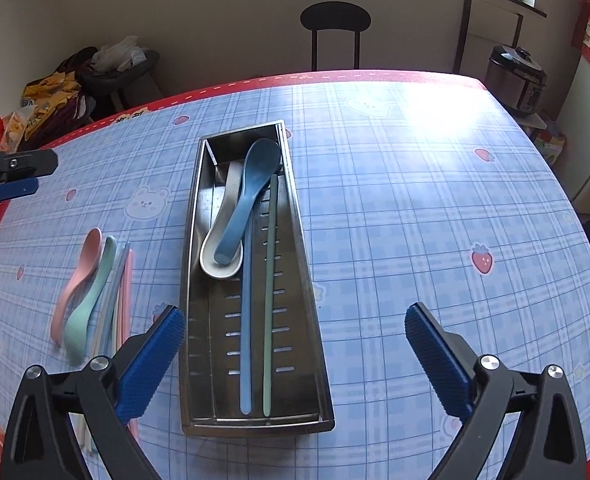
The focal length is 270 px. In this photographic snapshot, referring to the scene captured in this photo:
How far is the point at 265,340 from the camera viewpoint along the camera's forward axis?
200 mm

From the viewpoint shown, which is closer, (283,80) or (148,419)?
(148,419)

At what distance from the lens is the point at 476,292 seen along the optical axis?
0.658 feet

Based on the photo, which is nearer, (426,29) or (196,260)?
(196,260)

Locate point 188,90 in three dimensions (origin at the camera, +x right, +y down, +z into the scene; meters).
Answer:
(-0.504, -0.699, 1.074)

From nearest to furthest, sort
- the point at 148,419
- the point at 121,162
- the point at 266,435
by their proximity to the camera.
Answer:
the point at 266,435
the point at 148,419
the point at 121,162

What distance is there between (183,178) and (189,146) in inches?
2.61

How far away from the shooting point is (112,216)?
0.965 feet

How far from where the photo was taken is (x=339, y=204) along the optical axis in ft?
0.87

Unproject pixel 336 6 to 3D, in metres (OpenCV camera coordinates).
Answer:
(0.143, -0.785, 0.666)

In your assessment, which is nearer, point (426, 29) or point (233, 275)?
point (233, 275)

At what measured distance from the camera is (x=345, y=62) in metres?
0.99

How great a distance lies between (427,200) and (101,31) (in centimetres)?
141.3

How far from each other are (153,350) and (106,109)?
1.14m

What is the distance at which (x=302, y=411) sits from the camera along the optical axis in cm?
17.3

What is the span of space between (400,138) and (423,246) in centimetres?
15.2

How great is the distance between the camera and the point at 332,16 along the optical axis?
0.70 meters

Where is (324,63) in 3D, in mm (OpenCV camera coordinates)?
(128, -753, 991)

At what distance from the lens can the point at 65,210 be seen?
1.039 ft

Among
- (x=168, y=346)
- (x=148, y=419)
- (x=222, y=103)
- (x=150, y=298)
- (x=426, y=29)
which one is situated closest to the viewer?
(x=168, y=346)

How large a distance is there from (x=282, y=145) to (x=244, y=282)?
136mm

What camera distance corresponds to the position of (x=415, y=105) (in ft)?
1.13

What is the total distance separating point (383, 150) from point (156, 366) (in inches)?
12.09
